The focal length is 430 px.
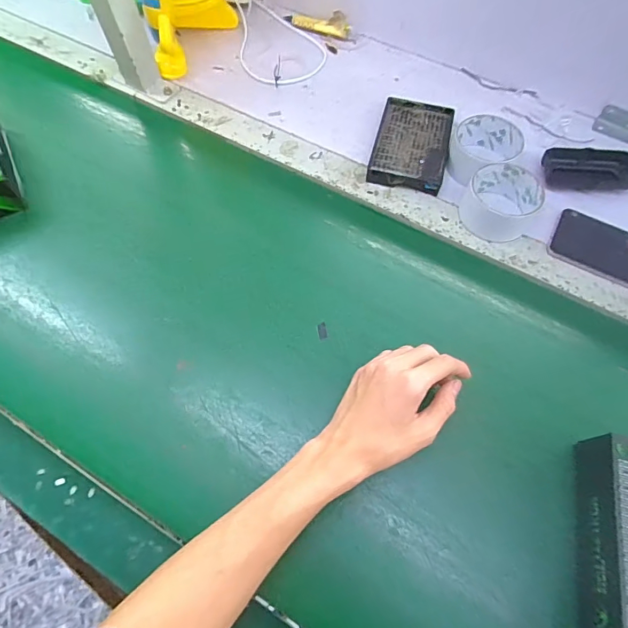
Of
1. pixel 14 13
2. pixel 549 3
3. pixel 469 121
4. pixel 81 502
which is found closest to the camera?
pixel 81 502

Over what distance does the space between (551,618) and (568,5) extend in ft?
2.405

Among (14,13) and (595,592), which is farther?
(14,13)

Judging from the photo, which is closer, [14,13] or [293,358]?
[293,358]

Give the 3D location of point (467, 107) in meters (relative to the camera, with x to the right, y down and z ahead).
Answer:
(0.211, -0.284, 0.587)

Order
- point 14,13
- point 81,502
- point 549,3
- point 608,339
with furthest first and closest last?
1. point 14,13
2. point 549,3
3. point 608,339
4. point 81,502

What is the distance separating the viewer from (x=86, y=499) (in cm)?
37.5

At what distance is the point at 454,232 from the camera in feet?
1.640

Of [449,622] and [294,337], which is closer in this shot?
[449,622]

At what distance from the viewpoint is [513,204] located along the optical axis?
514 millimetres

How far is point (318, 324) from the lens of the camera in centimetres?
44.8

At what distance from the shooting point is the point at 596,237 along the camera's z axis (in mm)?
479

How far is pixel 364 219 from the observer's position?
512mm

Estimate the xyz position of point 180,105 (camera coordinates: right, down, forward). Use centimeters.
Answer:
(-18.4, -28.7, 58.7)

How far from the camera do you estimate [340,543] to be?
36.7 centimetres

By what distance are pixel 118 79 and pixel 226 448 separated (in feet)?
1.775

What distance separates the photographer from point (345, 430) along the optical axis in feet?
1.158

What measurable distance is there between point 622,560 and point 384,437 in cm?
18.6

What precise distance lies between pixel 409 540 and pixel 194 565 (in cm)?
17.8

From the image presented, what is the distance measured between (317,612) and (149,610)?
135mm

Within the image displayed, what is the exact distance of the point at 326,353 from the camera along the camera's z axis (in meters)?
0.432

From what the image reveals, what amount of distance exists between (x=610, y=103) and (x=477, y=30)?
0.269 metres

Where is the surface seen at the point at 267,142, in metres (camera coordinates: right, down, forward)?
(-0.060, -0.224, 0.559)
